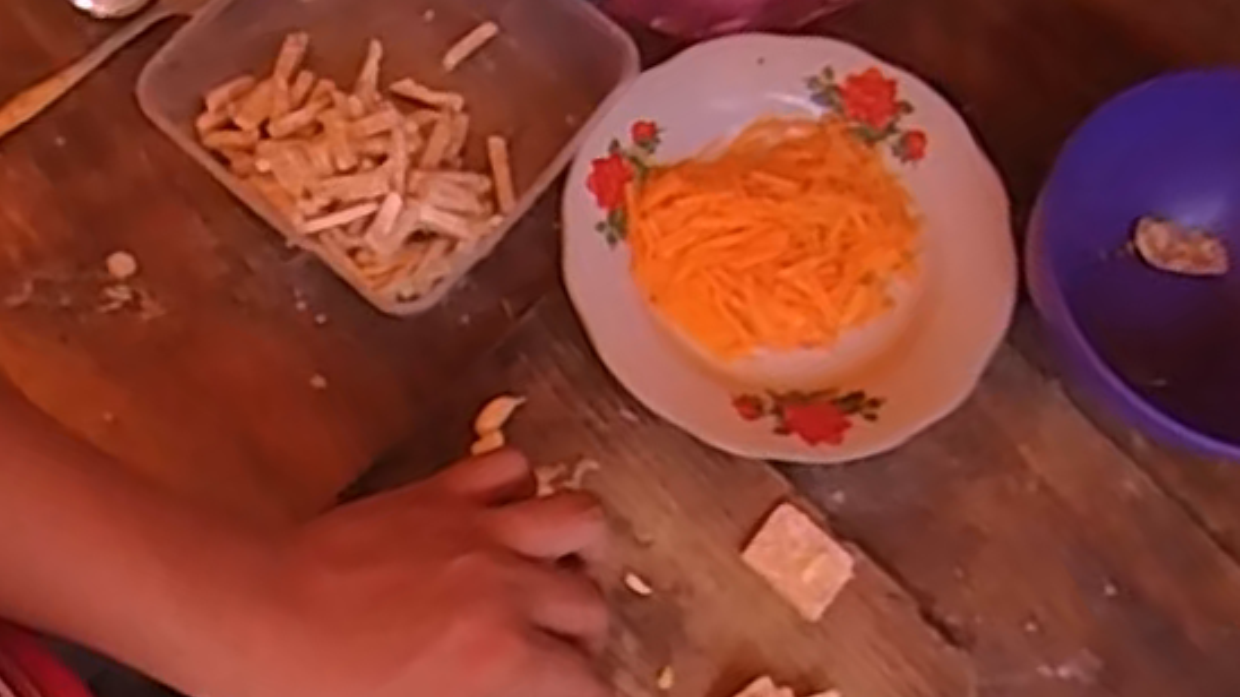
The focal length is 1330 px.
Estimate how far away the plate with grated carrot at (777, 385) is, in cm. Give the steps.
Edge pixels: (561, 251), (1015, 251)
Physical size: about 19.0 cm
Size in pixels = 1015 - 561 = 454 px
Distance from the camera = focal length * physical size / size in pixels = 1330 * 19.0 / 454 = 55.7 cm
